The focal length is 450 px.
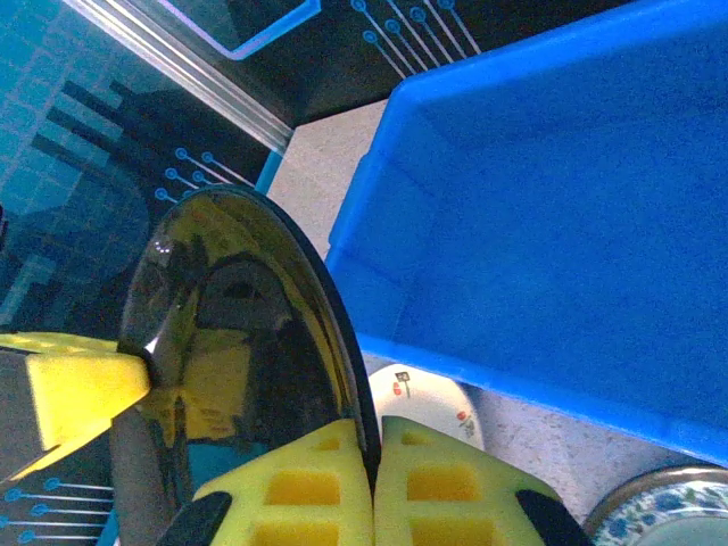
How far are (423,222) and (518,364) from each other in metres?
0.166

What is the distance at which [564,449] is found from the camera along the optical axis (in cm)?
28.1

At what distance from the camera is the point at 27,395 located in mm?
155

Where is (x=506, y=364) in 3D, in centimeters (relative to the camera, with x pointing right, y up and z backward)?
(10.3, -6.3, -32.4)

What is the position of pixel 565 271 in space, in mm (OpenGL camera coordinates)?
(145, 5, -322)

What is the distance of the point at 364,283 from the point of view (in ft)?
1.288

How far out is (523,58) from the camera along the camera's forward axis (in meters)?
0.318

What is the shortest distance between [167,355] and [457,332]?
0.243 meters

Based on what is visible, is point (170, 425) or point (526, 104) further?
point (526, 104)

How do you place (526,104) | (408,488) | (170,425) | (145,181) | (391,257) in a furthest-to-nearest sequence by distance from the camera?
(145,181) > (391,257) > (526,104) > (170,425) > (408,488)

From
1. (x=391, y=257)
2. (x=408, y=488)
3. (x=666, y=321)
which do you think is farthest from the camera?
(x=391, y=257)

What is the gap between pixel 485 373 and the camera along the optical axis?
0.231m

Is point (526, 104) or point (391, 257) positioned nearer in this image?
point (526, 104)

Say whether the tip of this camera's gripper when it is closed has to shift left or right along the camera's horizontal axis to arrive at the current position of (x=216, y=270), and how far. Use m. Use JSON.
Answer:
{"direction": "left", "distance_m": 0.052}

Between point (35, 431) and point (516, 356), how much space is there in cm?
28.0

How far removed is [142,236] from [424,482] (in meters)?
0.713

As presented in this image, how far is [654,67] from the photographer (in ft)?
0.930

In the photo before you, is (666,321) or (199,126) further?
(199,126)

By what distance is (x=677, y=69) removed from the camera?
0.278 meters

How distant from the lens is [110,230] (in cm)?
65.3

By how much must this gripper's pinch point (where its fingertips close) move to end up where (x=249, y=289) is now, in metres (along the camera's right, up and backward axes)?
(-0.038, 0.031, -0.049)

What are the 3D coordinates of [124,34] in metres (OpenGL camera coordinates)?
(-0.345, 0.347, -0.630)

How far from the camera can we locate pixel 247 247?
135 mm

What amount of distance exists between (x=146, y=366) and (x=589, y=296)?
273mm

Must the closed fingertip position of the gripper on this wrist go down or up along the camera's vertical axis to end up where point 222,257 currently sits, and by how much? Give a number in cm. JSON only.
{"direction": "up", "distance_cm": 4.1}

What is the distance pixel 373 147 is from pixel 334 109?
12.92 inches

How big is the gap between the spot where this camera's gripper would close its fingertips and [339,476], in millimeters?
26
